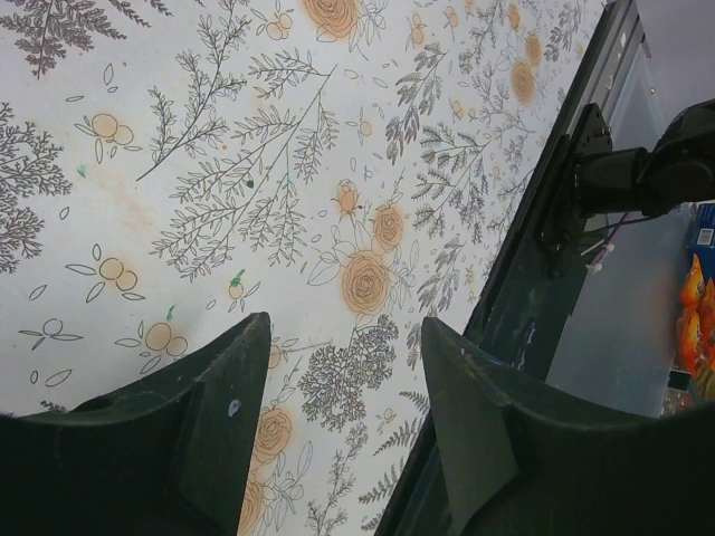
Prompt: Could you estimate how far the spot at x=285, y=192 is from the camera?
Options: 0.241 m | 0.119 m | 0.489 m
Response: 0.241 m

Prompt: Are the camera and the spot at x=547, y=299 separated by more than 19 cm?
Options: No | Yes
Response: Yes

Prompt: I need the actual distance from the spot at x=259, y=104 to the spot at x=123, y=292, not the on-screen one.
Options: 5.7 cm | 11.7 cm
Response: 11.7 cm

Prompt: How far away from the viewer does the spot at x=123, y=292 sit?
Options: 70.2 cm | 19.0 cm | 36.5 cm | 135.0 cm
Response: 19.0 cm

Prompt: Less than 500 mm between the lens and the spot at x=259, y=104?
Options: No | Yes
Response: Yes

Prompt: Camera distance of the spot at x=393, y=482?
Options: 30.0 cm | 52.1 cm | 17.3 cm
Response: 30.0 cm

